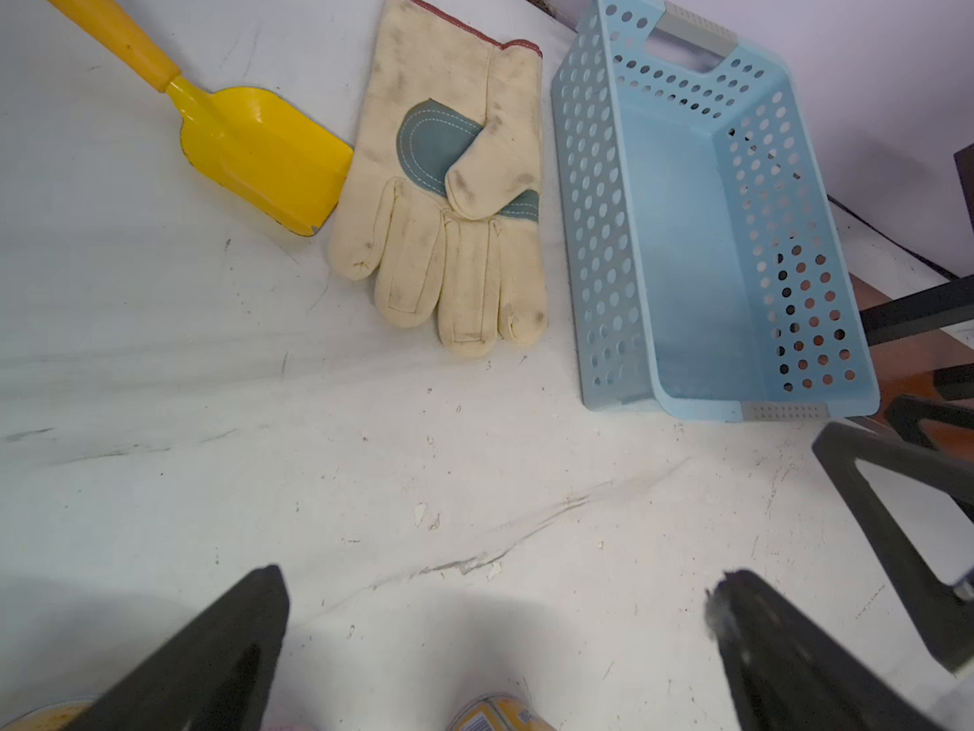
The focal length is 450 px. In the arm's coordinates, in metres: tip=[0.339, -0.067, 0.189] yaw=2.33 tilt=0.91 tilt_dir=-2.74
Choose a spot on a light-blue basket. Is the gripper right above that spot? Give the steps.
Light-blue basket: at (719, 328)
Where the gripper would land: (375, 552)
Offset right in the picture ≈ 0.280 m
Offset up in the picture ≈ 0.164 m
Picture right, in the arm's axes = (cos(yaw), sin(yaw)) = (cos(2.33), sin(2.33)) = (-0.688, 0.725)
Picture up, in the arm's axes = (-sin(yaw), cos(yaw)) = (-0.725, -0.688)
Move = offset right × picture right + offset up × picture up = 0.280 × (-0.688, 0.725) + 0.164 × (-0.725, -0.688) = (-0.312, 0.090) m
Target = tip + move = (0.339, -0.067) + (-0.312, 0.090) = (0.027, 0.023) m
Length of the move = √((-0.312)² + 0.090²) = 0.325 m
Lined up (within 0.02 m)? 0.325 ≥ 0.02, so no
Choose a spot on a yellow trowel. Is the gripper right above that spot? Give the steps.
Yellow trowel: at (248, 140)
Where the gripper would land: (375, 552)
Offset right in the picture ≈ -0.095 m
Offset up in the picture ≈ 0.209 m
Picture right, in the arm's axes = (cos(yaw), sin(yaw)) = (cos(2.33), sin(2.33)) = (-0.688, 0.725)
Picture up, in the arm's axes = (-sin(yaw), cos(yaw)) = (-0.725, -0.688)
Move = offset right × picture right + offset up × picture up = -0.095 × (-0.688, 0.725) + 0.209 × (-0.725, -0.688) = (-0.086, -0.213) m
Target = tip + move = (0.339, -0.067) + (-0.086, -0.213) = (0.253, -0.280) m
Length of the move = √((-0.086)² + (-0.213)²) = 0.230 m
Lined up (within 0.02 m)? 0.230 ≥ 0.02, so no
